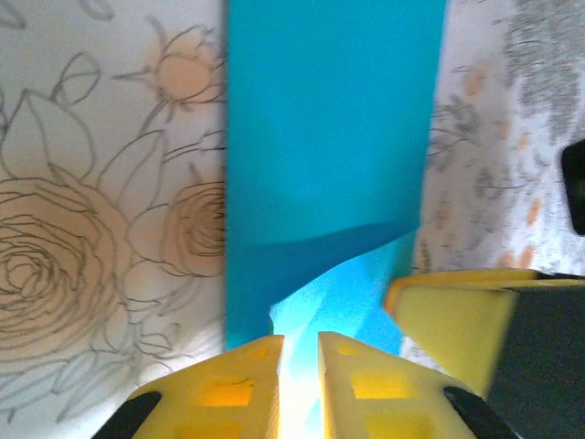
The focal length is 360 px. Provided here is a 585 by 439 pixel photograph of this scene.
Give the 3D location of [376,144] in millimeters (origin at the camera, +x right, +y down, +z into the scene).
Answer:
(29, -27, 128)

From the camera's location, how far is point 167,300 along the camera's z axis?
3.59 inches

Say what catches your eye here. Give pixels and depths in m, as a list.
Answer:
- sheet [329,137]: 0.113 m

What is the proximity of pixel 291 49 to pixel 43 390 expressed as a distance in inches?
4.03

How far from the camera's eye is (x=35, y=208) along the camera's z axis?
2.74 inches

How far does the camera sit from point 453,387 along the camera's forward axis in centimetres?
6.3

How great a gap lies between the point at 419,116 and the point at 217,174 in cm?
9.0

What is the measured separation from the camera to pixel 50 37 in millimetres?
65

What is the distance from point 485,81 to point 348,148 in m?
0.100

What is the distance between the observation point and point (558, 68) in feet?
0.742

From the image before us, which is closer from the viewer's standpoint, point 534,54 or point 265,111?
point 265,111

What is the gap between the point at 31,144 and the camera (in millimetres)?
67

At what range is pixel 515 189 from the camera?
22.4 centimetres

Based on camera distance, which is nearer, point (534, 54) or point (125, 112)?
point (125, 112)

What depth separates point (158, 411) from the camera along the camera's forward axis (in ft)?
0.192

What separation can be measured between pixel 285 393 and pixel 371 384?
6.4 centimetres

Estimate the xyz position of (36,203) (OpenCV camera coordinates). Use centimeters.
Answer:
(-5.1, -0.3, 6.9)

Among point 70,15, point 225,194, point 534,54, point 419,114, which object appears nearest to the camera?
point 70,15
